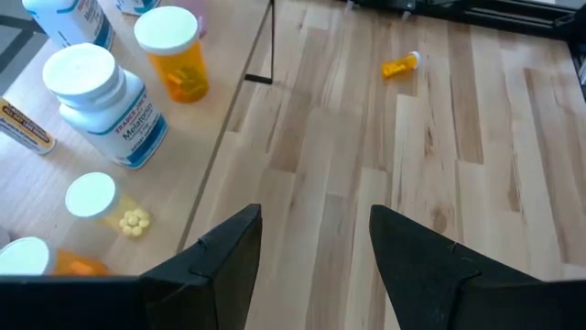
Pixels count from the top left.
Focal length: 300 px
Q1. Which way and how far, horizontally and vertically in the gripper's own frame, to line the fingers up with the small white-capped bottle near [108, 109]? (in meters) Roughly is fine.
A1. The in-plane displacement from the gripper axis to the small white-capped bottle near [108, 109] amounts to 0.13 meters left and 0.03 meters up.

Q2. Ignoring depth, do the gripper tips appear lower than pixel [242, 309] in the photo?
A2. No.

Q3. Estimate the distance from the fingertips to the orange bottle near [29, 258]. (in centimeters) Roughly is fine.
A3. Distance is 15 centimeters.

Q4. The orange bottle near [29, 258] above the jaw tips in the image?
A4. No.

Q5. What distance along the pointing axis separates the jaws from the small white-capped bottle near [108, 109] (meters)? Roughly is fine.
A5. Close to 0.09 meters.

